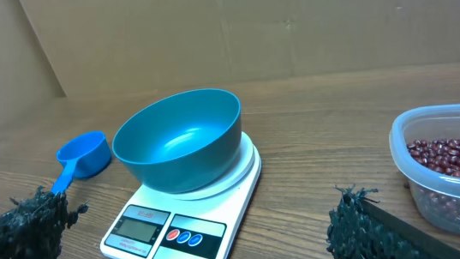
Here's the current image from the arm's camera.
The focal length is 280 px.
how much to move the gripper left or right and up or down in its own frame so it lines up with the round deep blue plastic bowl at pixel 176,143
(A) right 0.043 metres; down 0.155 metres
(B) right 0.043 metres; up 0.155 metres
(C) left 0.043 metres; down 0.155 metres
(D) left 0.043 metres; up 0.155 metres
(C)
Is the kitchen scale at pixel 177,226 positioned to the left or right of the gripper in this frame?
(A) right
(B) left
(B)
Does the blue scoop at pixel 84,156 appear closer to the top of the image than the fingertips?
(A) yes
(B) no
(A)
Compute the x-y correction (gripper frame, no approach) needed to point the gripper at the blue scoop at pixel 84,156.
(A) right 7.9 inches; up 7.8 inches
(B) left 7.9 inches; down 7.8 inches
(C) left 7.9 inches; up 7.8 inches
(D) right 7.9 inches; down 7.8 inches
(B)
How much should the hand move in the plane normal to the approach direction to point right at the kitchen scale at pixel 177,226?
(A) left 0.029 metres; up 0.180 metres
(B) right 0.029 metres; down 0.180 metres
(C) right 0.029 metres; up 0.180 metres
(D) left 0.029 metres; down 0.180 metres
(D)
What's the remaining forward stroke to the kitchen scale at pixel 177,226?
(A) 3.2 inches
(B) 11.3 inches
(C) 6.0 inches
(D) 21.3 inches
(C)
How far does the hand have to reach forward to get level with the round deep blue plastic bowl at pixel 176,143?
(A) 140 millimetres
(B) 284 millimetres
(B)
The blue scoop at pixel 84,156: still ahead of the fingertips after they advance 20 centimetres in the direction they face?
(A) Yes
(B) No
(A)
